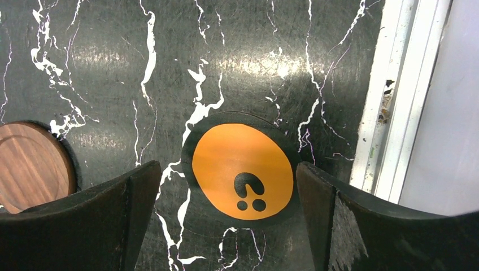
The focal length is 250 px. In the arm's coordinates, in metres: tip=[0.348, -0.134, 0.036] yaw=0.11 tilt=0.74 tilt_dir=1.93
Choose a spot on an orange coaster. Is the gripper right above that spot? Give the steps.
Orange coaster: at (237, 152)
Where the gripper would land: (235, 157)
Error right in the image ≈ 0.001 m
Error up in the image ≈ 0.003 m
Image right, in the arm's axes = (cos(yaw), sin(yaw)) = (cos(0.11), sin(0.11)) = (0.994, 0.110)
Image up, in the arm's axes = (-sin(yaw), cos(yaw)) = (-0.110, 0.994)
Move = error right * image right + error up * image up = 0.001 * (0.994, 0.110) + 0.003 * (-0.110, 0.994) = (0.001, 0.003) m
New position = tip + move = (0.348, -0.134) + (0.001, 0.003) = (0.349, -0.131) m
Distance to move = sqrt(0.001^2 + 0.003^2) = 0.003 m
Lined up (within 0.02 m)? 0.003 < 0.02, so yes
